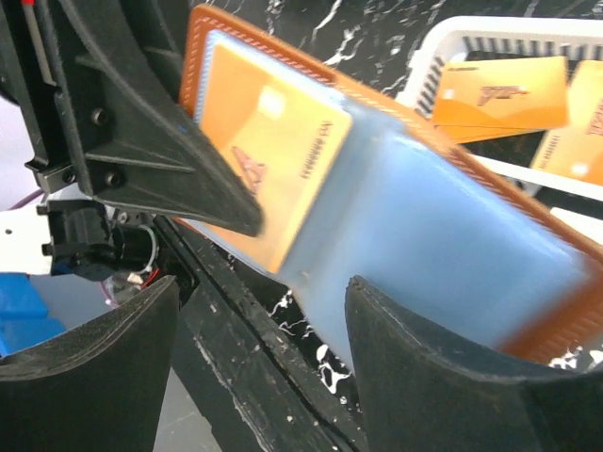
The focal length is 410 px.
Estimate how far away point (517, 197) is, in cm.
11.0
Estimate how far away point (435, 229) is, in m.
0.122
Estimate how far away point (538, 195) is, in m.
0.302
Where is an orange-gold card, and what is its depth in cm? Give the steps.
Location: (499, 94)
Opposite edges: (497, 60), (501, 131)
Apparent span = sqrt((501 - 497)^2 + (131 - 60)^2) = 71 px
Real span: about 5.7 cm
Depth = focal length * real span / apparent span = 410 * 5.7 / 71 = 32.9 cm
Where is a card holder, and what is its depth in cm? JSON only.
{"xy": [594, 305], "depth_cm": 10.0}
